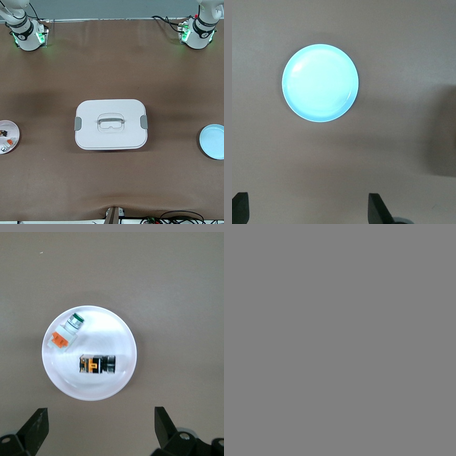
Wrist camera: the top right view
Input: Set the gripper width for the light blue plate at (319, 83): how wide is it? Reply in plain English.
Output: Best guess: 18.6 cm.
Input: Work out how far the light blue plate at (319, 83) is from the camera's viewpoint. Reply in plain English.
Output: That's 50.2 cm.
